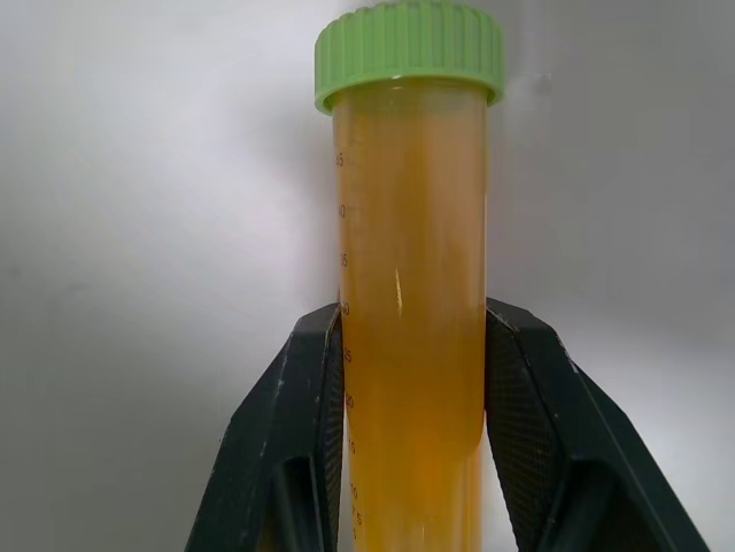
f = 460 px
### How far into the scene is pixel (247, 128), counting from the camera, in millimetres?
100 mm

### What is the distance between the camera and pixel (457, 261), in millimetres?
76 mm

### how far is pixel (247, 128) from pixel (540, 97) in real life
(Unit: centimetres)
6.5 cm

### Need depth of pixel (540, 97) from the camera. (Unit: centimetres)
9.9 cm

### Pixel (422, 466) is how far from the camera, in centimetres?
8.2 cm

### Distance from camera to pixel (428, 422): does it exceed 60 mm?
yes

